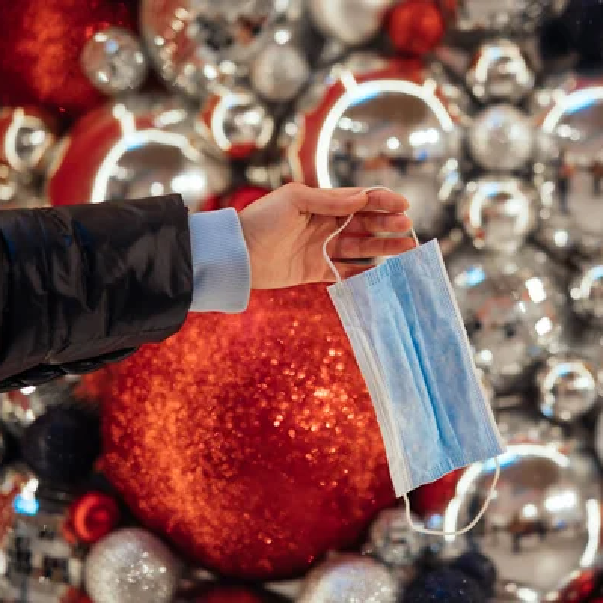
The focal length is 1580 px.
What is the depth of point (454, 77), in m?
1.555
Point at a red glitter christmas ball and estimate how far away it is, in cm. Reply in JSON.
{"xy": [250, 436], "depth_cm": 143.3}
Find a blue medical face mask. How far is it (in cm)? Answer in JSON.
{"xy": [416, 367], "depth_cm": 123.2}
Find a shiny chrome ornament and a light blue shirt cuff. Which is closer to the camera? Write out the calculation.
Shiny chrome ornament: pixel (382, 134), depth: about 147.0 cm
Light blue shirt cuff: pixel (219, 263), depth: about 120.4 cm
Depths: 120.4 < 147.0
Closer to the camera: light blue shirt cuff
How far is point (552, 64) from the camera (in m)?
1.568
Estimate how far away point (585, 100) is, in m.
1.513
